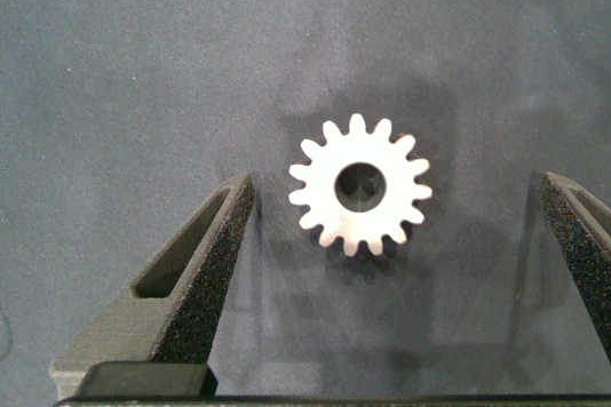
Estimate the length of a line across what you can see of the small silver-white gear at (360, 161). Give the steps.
True size ≈ 3.7 cm
Edges: (360, 116), (360, 240)
Size in pixels = 240 - 116 = 124 px
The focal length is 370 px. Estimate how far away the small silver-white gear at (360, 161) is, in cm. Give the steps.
Depth = focal length × true size / size in pixels = 370 × 3.7 / 124 = 11.0 cm
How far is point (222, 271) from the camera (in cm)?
9.9
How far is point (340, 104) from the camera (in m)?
0.130
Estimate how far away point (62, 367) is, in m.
0.063
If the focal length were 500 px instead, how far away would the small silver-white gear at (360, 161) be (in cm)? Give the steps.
Depth = focal length × true size / size in pixels = 500 × 3.7 / 124 = 14.9 cm
